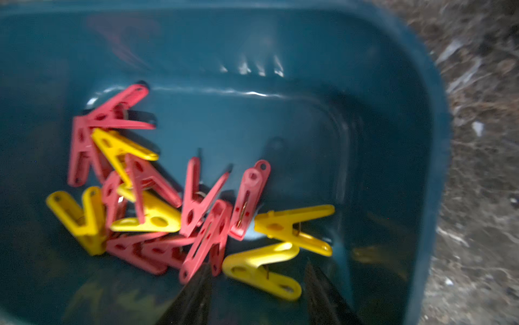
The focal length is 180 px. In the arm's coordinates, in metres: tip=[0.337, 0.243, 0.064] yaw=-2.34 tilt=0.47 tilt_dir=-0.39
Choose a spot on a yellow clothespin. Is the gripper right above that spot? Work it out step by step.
Yellow clothespin: pixel (242, 267)
Going straight down, the gripper lands at: (267, 239)
Gap right in the image: about -0.019 m
Gap up in the image: about -0.021 m
Image right, in the arm's axes = (cos(yaw), sin(yaw)) = (cos(-2.34), sin(-2.34)) = (-0.696, -0.718)
Image up, in the arm's axes = (-sin(yaw), cos(yaw)) = (0.718, -0.696)
Move = gap right * image right + gap up * image up = -0.019 * (-0.696, -0.718) + (-0.021) * (0.718, -0.696) = (-0.002, 0.028) m
Goal = tip + move = (0.337, 0.243) + (-0.002, 0.028) = (0.335, 0.271) m
Length of the move = sqrt((-0.002)^2 + 0.028^2) = 0.028 m
Lined up (within 0.02 m)? 0.028 >= 0.02, so no
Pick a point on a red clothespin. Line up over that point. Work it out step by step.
Red clothespin: pixel (255, 177)
Going straight down, the gripper lands at: (267, 239)
Gap right in the image: about -0.006 m
Gap up in the image: about 0.044 m
Image right, in the arm's axes = (cos(yaw), sin(yaw)) = (cos(-2.34), sin(-2.34)) = (-0.696, -0.718)
Image up, in the arm's axes = (-sin(yaw), cos(yaw)) = (0.718, -0.696)
Move = gap right * image right + gap up * image up = -0.006 * (-0.696, -0.718) + 0.044 * (0.718, -0.696) = (0.036, -0.026) m
Goal = tip + move = (0.337, 0.243) + (0.036, -0.026) = (0.373, 0.217) m
Length of the move = sqrt(0.036^2 + (-0.026)^2) = 0.044 m
Already lined up (within 0.02 m)? 0.044 >= 0.02, so no
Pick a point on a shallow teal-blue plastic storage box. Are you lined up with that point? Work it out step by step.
Shallow teal-blue plastic storage box: pixel (303, 85)
Going straight down, the gripper lands at: (267, 239)
Gap right in the image: about 0.024 m
Gap up in the image: about 0.098 m
Image right, in the arm's axes = (cos(yaw), sin(yaw)) = (cos(-2.34), sin(-2.34)) = (-0.696, -0.718)
Image up, in the arm's axes = (-sin(yaw), cos(yaw)) = (0.718, -0.696)
Move = gap right * image right + gap up * image up = 0.024 * (-0.696, -0.718) + 0.098 * (0.718, -0.696) = (0.054, -0.085) m
Goal = tip + move = (0.337, 0.243) + (0.054, -0.085) = (0.391, 0.158) m
Length of the move = sqrt(0.054^2 + (-0.085)^2) = 0.101 m
Lined up (within 0.02 m)? 0.101 >= 0.02, so no
